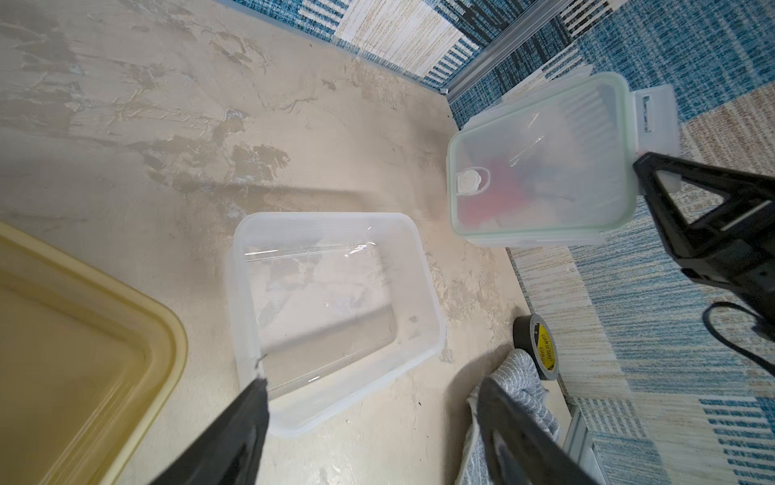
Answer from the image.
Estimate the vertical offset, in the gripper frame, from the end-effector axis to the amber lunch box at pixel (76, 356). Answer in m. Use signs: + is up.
-0.042
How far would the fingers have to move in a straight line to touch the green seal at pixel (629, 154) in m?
0.297
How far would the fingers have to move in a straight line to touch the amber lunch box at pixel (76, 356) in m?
0.186
